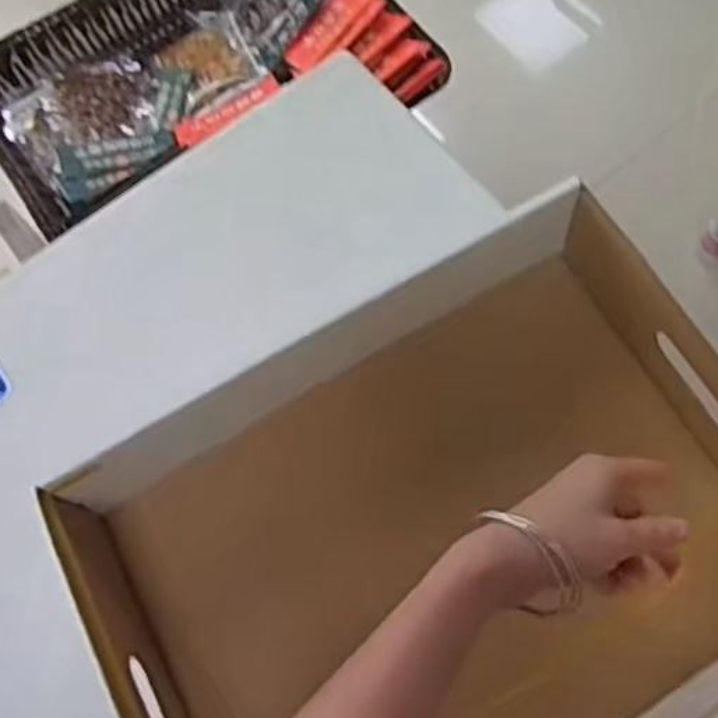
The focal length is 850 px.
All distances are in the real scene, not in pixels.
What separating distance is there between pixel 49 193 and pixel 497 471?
0.509 m

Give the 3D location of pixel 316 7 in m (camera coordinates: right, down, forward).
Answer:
(-0.044, -0.375, 0.857)

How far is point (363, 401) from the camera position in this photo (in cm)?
71.1

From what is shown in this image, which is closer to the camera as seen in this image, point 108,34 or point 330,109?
point 330,109

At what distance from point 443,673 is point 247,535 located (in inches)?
11.31

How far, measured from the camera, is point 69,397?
0.655 m

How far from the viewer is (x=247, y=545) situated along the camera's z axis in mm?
683

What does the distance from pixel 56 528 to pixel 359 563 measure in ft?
0.907

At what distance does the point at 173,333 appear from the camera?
665 millimetres

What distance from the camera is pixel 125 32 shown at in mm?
918

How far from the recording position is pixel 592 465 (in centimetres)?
47.5

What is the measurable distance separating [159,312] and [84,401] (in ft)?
0.280

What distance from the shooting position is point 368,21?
0.836 metres

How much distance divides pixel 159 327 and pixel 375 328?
169 millimetres

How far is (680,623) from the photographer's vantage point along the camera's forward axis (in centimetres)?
69.9

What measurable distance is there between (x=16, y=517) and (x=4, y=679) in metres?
0.107

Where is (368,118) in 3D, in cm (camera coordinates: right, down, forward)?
(0.9, -21.0, 70.7)

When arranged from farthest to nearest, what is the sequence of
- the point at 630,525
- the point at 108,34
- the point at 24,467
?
the point at 108,34 → the point at 24,467 → the point at 630,525

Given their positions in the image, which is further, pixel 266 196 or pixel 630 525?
pixel 266 196

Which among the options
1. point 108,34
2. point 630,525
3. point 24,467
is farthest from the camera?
point 108,34

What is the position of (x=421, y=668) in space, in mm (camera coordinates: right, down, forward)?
(30, 139, 412)

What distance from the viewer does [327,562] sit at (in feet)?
2.353

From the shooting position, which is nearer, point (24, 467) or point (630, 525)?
point (630, 525)
